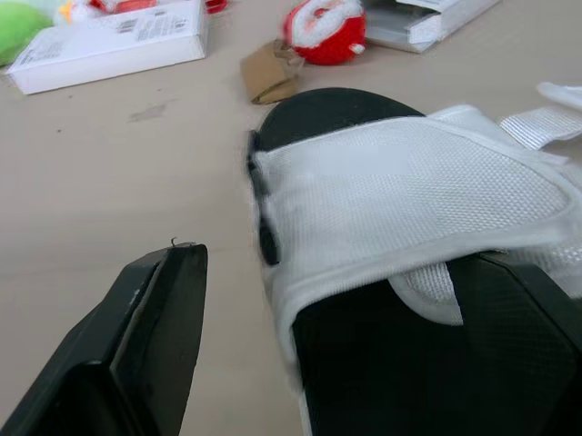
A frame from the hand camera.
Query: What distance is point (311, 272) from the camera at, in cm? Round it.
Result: 10
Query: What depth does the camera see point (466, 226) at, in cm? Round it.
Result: 10
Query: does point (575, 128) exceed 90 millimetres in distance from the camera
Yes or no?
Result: Yes
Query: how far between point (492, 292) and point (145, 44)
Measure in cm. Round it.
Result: 34
